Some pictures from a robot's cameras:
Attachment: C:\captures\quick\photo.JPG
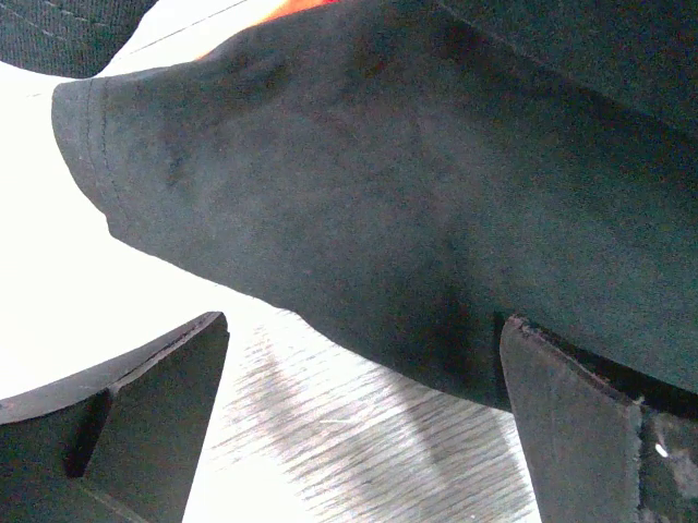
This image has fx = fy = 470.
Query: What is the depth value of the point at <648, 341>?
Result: Around 147 mm.
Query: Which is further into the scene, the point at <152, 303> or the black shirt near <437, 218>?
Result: The point at <152, 303>.
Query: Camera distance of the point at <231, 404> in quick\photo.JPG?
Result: Around 174 mm.
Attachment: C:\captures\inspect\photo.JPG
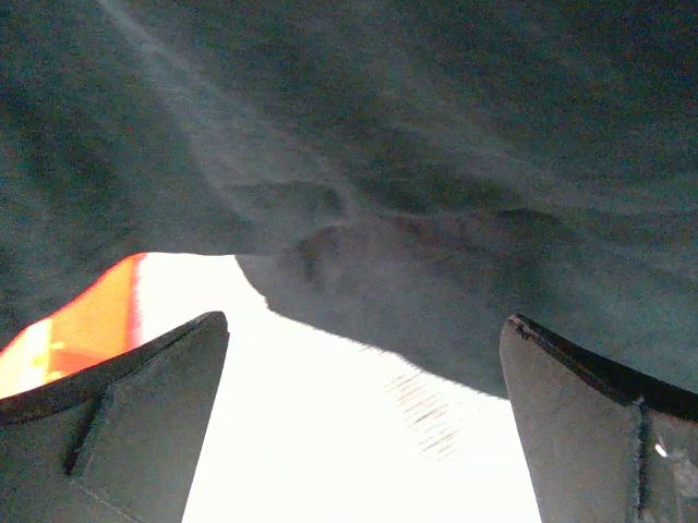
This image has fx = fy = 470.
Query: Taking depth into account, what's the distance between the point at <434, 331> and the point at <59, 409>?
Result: Around 197 mm.
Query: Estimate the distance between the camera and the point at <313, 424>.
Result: Around 270 mm.
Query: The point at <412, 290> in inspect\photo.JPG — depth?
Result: Around 251 mm.
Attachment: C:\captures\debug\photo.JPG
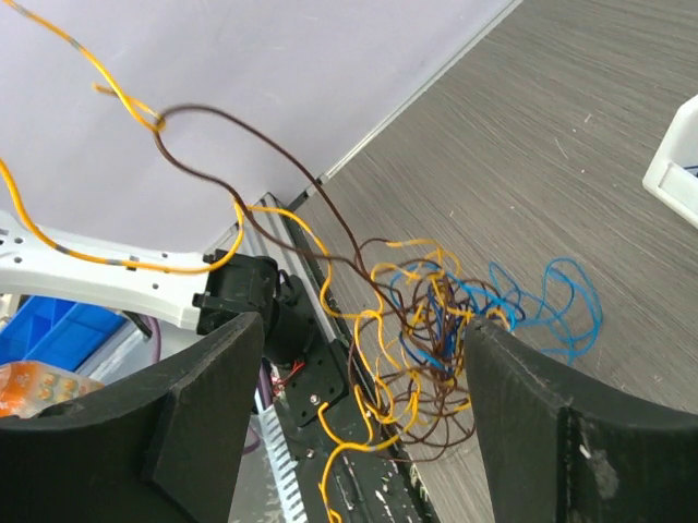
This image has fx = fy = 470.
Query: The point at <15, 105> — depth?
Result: Around 595 mm.
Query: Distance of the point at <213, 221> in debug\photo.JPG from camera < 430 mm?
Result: Nope.
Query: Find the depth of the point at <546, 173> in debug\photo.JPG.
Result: Around 466 mm.
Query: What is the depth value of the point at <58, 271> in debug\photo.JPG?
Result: Around 410 mm.
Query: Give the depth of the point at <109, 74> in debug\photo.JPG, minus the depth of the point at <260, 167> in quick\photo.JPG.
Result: 434 mm.
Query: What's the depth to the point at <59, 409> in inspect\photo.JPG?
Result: Around 75 mm.
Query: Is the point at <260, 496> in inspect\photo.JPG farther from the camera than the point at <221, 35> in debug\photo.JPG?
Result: Nope.
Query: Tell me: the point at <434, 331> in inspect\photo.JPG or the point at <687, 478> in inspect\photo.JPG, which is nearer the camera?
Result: The point at <687, 478> in inspect\photo.JPG.
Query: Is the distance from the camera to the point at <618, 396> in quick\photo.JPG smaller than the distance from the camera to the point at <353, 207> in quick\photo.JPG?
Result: Yep.
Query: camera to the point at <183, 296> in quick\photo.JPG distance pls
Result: Around 190 mm.
